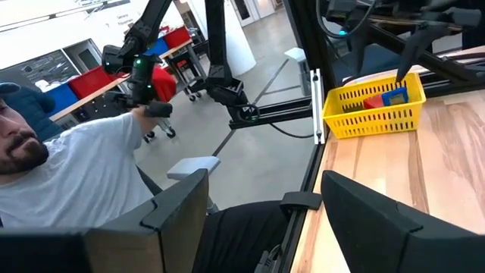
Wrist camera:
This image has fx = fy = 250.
Is the horizontal gap from the yellow basket at (395, 118) to the right edge bigger than half the image width?
no
If you counted objects on each side of the photo's vertical midline, which side's count, right or left, would include the red block at (373, 102)?
right
